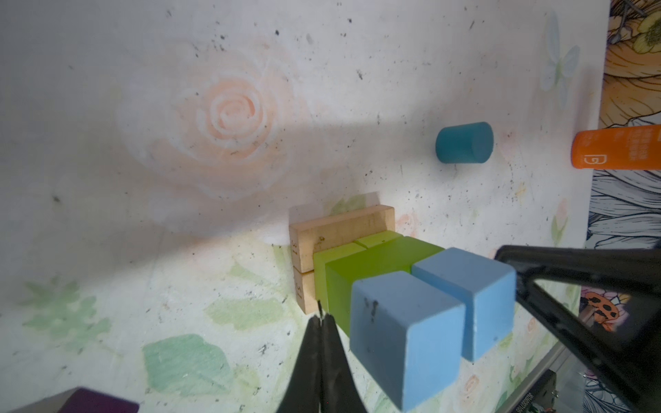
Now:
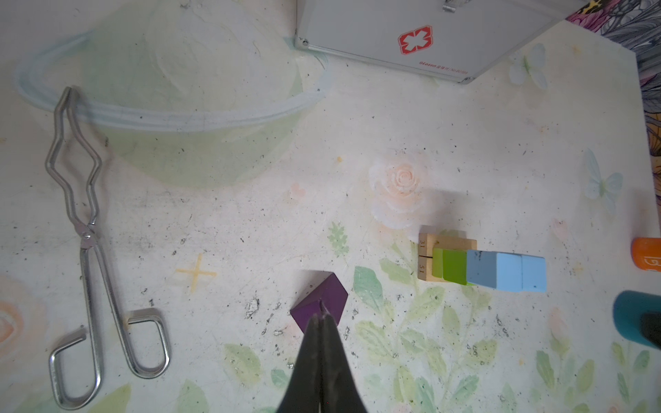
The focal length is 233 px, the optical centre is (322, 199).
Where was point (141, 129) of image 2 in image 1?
out of view
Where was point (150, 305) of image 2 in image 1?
out of view
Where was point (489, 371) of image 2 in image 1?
hidden
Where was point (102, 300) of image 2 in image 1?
out of view
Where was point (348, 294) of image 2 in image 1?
[140, 404]
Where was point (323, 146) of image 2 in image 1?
out of view
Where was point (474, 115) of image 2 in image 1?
out of view
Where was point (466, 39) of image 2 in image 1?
out of view
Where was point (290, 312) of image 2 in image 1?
out of view
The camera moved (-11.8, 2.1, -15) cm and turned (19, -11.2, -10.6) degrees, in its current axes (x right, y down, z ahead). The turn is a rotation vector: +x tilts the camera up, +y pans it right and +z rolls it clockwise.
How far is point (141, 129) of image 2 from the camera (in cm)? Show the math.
In image 1: out of view, so can't triangulate
Depth by eye ≈ 21.2 cm
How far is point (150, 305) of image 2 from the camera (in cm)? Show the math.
In image 1: out of view, so can't triangulate
Depth by eye ≈ 19.9 cm
